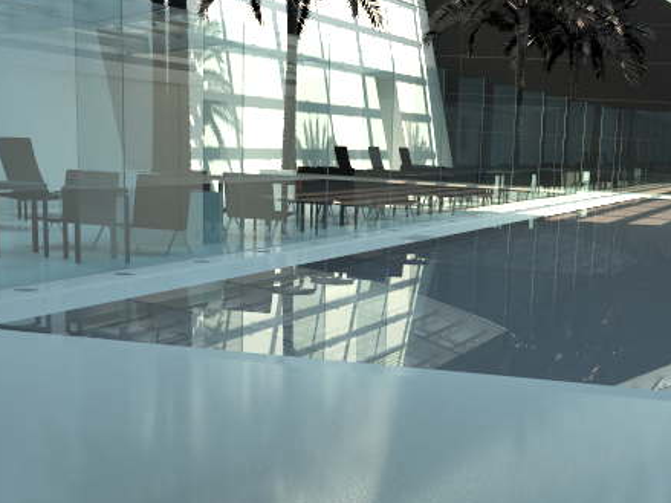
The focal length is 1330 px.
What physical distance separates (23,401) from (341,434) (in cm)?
178

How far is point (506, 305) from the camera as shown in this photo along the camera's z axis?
12607 millimetres

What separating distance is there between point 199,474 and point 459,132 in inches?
800

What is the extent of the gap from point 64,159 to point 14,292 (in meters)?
1.65

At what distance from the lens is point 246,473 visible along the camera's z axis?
579cm

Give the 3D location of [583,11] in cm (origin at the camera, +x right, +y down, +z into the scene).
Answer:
(604, -576, 3331)

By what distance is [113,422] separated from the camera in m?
6.75

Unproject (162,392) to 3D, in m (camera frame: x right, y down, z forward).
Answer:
(-0.97, 0.79, 7.58)

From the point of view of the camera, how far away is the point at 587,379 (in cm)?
865

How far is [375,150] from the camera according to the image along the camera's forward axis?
69.4 ft

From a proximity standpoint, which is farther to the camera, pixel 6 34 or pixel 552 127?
pixel 552 127

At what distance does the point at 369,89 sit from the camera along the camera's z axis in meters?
20.7

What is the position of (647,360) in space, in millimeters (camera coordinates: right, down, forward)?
(2265, 771, 9564)

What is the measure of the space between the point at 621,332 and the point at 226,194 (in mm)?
6511

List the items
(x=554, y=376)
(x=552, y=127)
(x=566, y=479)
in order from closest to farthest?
(x=566, y=479) < (x=554, y=376) < (x=552, y=127)

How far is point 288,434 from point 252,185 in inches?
414

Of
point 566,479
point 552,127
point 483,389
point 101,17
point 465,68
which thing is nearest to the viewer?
point 566,479

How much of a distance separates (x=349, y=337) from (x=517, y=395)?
2612 millimetres

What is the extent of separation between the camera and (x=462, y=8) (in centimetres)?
3385

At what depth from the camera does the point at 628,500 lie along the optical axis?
5.46 metres

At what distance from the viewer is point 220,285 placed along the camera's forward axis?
43.9 feet

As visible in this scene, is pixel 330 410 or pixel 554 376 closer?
pixel 330 410

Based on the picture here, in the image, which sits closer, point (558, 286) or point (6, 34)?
point (6, 34)
